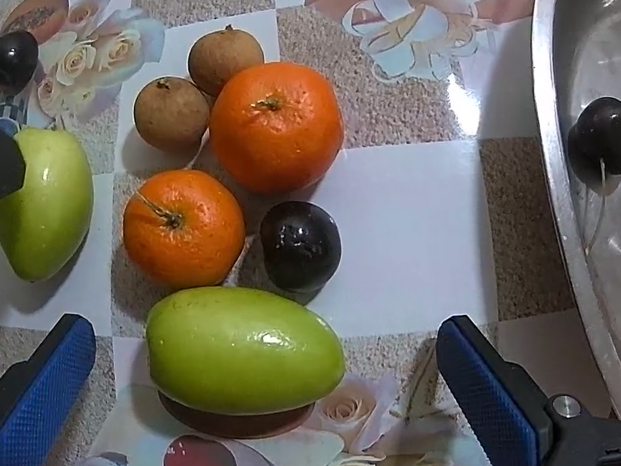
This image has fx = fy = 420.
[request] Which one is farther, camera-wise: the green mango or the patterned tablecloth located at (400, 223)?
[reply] the patterned tablecloth
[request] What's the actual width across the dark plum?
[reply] 26 mm
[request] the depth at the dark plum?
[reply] 111 mm
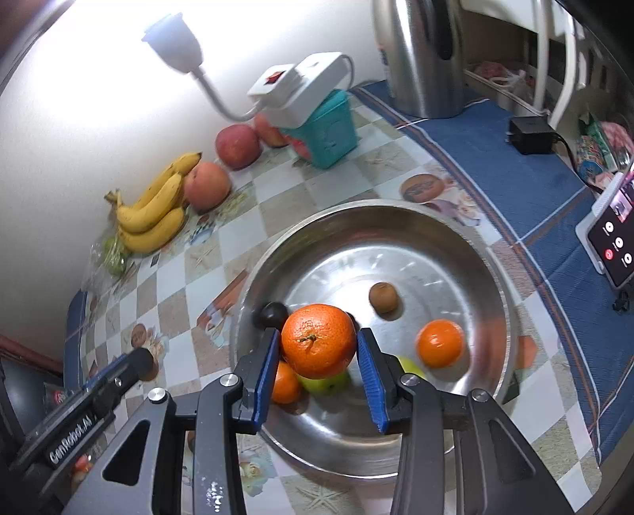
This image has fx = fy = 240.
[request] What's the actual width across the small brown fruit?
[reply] 22 mm
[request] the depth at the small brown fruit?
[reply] 184 mm
